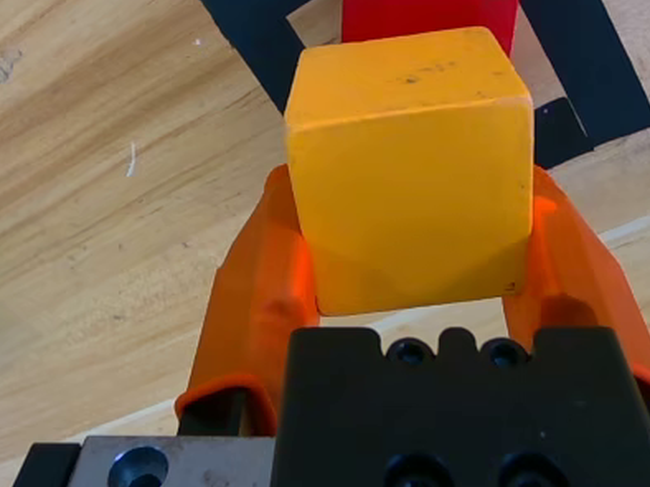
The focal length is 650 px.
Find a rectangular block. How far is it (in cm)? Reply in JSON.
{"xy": [409, 129], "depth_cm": 10.8}
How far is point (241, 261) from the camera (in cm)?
11.3
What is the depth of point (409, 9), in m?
0.147
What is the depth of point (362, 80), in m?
0.119
